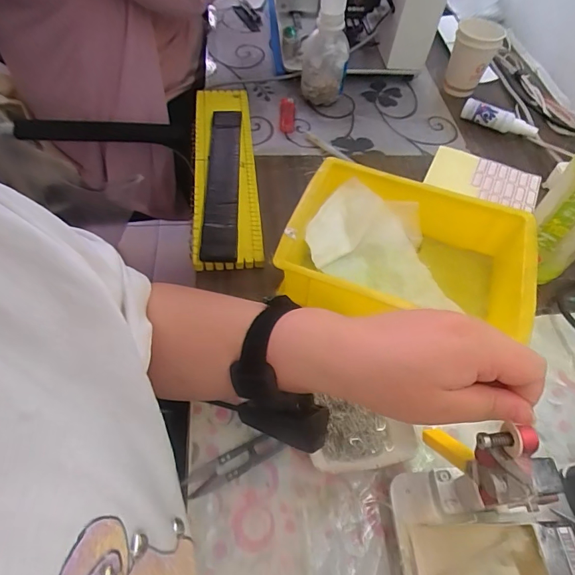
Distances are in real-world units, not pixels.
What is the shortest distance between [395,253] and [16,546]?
16.04 inches

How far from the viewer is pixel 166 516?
0.845 ft

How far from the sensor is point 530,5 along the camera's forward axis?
33.42 inches

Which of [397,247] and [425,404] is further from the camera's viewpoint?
[397,247]

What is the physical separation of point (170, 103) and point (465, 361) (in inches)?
27.76

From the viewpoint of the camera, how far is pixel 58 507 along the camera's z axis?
18.8cm

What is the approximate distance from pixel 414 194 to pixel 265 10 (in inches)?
23.02

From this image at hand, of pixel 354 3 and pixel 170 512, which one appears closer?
pixel 170 512

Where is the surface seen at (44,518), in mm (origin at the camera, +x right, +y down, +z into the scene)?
(-107, 101, 183)

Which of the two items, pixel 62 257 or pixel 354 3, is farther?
pixel 354 3

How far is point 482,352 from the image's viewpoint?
0.731 feet

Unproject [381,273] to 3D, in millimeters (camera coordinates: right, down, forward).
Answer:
(107, -15, 471)

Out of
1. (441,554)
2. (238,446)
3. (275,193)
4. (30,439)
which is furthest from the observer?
(275,193)

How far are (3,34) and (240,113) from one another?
42.9cm

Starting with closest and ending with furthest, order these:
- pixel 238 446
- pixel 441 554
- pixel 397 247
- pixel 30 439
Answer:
1. pixel 30 439
2. pixel 441 554
3. pixel 238 446
4. pixel 397 247

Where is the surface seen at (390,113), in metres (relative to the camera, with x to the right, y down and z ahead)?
(0.167, -0.283, 0.677)

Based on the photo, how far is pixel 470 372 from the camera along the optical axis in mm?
222

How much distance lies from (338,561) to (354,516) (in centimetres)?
3.4

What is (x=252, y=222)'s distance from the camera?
1.658 feet

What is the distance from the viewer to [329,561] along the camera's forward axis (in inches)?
12.77

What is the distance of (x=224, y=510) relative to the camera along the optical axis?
34.0 cm

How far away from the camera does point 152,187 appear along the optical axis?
0.80 meters

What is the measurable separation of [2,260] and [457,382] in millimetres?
237
